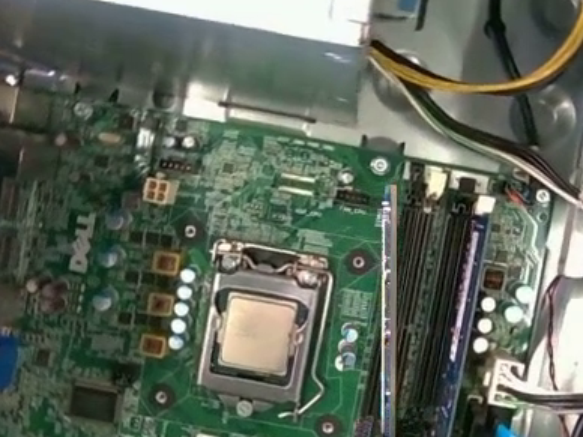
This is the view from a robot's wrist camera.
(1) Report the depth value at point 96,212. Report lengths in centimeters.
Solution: ~27.2 centimeters
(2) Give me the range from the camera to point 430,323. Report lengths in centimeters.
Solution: ~25.3 centimeters
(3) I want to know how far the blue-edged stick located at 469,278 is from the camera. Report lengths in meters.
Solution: ~0.237 meters
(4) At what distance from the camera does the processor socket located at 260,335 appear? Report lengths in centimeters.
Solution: ~25.9 centimeters
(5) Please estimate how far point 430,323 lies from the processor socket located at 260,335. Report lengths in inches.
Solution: ~2.9 inches
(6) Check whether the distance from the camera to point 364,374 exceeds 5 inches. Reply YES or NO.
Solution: YES
